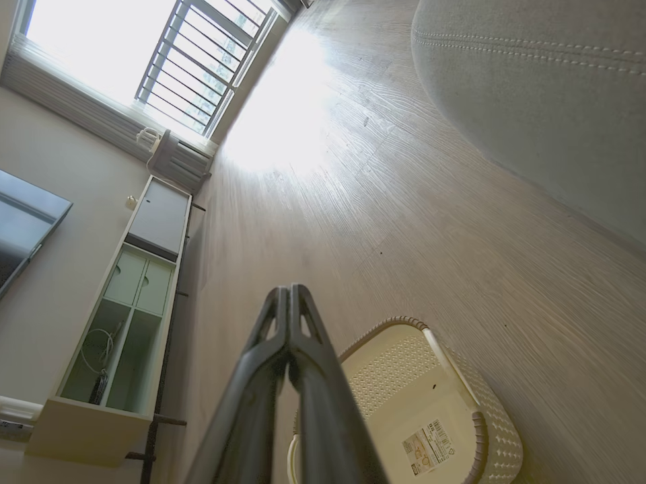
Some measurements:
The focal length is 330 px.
### The low cabinet near (126, 316) and pixel (118, 279): distance?
around 0.19 m

### How much further from the camera does pixel (202, 42) appear to be than pixel (412, 111)?
around 2.15 m

### The low cabinet near (126, 316) vs pixel (335, 265): is the first one farther from the camera?
yes

### Out of pixel (163, 97) and pixel (118, 279), which is closer in?
pixel (118, 279)

### Give me the direct distance from pixel (163, 97) to pixel (97, 112).
around 0.66 m

### I want the one farther from the camera, pixel (592, 112) or pixel (97, 112).
pixel (97, 112)

### I want to know how far pixel (335, 265) is from pixel (592, 112).
around 0.73 m

